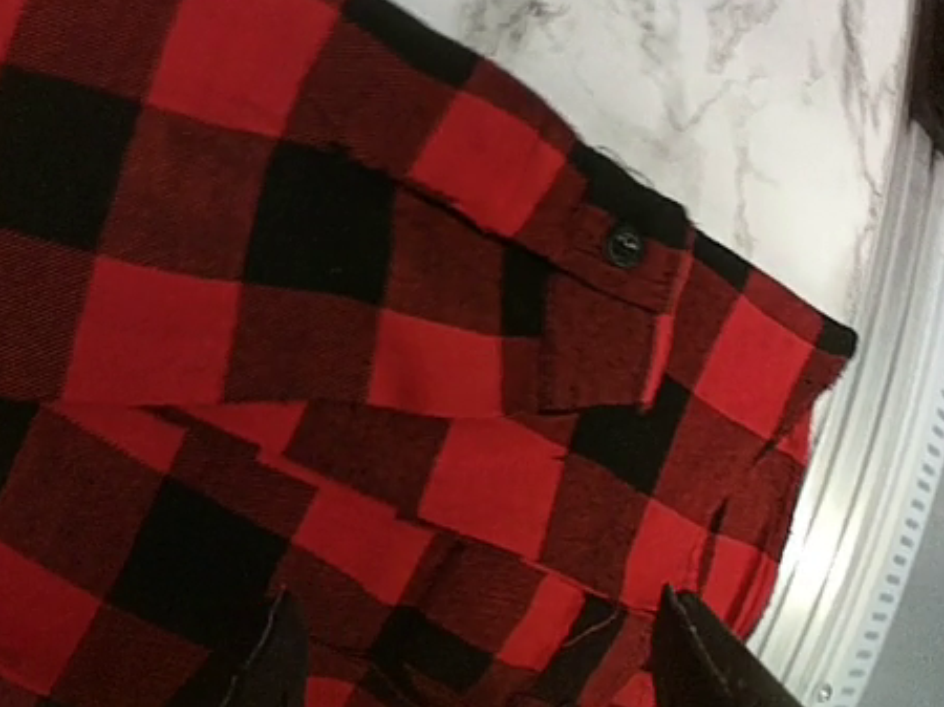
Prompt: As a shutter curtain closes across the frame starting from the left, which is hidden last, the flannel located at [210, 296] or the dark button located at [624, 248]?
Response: the dark button

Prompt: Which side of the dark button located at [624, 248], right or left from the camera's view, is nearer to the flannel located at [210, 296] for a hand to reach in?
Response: left

